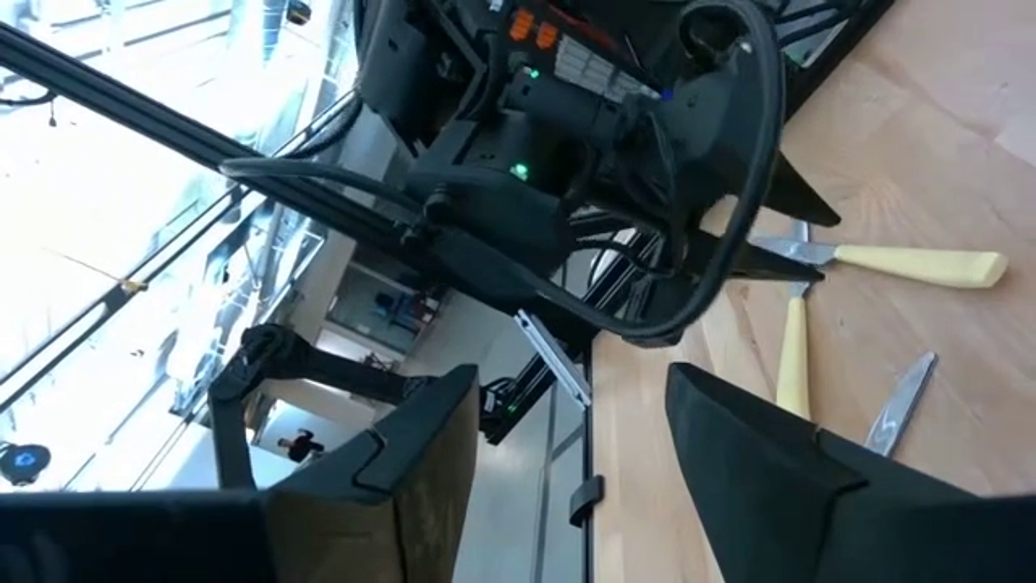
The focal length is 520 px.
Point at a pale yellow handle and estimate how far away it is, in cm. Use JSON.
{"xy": [944, 268], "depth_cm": 29.4}
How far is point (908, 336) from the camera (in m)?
0.30
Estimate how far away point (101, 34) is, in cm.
289.8
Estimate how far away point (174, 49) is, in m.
3.44
